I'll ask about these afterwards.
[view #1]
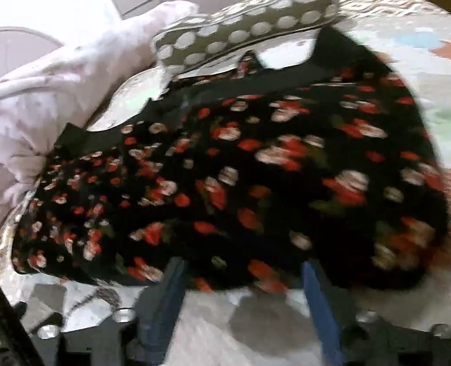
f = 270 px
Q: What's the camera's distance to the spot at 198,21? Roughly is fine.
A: around 20 inches
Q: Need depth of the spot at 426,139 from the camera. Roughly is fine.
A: around 6 inches
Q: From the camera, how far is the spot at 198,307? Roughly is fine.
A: around 7 inches
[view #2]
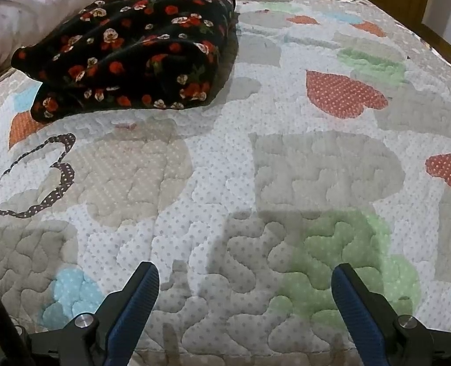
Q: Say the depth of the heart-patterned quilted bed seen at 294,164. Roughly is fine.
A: around 7 inches
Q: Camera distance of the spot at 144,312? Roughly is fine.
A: around 4 inches
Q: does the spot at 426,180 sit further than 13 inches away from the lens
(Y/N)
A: N
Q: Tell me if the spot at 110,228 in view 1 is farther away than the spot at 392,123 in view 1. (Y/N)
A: Y
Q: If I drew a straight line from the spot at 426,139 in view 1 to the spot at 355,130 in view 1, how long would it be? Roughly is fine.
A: around 2 inches
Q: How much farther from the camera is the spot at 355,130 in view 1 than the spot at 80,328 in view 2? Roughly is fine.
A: 4 inches
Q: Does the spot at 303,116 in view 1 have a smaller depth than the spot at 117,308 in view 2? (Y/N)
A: N
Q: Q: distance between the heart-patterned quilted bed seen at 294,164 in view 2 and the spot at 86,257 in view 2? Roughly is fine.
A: around 6 inches
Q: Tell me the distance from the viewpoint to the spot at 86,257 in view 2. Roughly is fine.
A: around 6 inches
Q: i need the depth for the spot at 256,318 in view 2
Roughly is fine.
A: around 5 inches
